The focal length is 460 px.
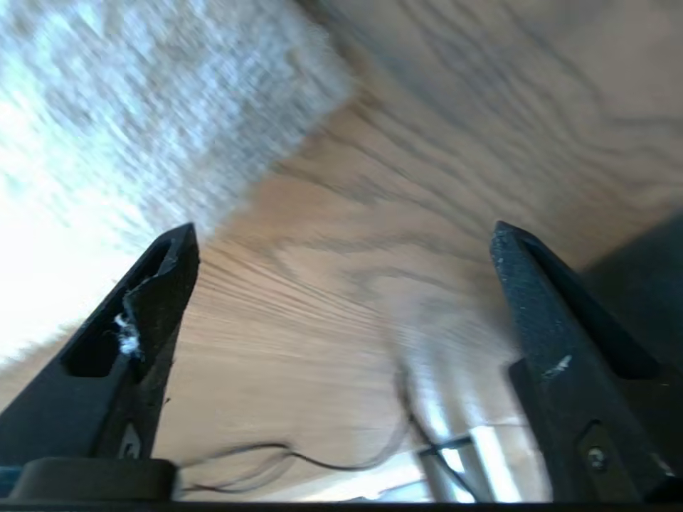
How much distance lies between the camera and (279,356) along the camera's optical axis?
1.265ft

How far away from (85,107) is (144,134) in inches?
0.67

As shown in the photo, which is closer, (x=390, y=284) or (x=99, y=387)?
(x=99, y=387)

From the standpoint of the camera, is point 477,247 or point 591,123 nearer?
point 591,123

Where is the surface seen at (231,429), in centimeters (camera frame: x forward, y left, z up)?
(54.7, 13.3, -20.9)

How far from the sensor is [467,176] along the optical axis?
0.803 ft

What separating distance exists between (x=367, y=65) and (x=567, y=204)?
19.6 centimetres

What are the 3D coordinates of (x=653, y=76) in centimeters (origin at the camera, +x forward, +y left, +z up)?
(22.1, -14.1, 8.2)

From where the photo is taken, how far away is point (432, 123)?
0.661 ft

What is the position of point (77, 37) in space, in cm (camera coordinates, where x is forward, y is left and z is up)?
(10.7, 6.4, 5.3)

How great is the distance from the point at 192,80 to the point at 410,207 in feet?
0.489

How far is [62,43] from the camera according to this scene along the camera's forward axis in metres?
0.107

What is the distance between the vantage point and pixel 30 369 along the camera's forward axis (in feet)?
0.873

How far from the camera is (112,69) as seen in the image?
116 mm

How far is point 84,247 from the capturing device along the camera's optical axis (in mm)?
165

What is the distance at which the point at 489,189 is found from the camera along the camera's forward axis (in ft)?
0.859

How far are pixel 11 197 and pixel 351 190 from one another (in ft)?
0.459

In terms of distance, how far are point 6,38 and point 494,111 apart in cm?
17.9

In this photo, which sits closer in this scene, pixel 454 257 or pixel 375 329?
pixel 454 257

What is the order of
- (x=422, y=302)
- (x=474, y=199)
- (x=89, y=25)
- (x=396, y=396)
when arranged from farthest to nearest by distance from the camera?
(x=396, y=396)
(x=422, y=302)
(x=474, y=199)
(x=89, y=25)

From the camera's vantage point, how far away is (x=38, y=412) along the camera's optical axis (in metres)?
0.065

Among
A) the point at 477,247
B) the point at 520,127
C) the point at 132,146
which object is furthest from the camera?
the point at 477,247
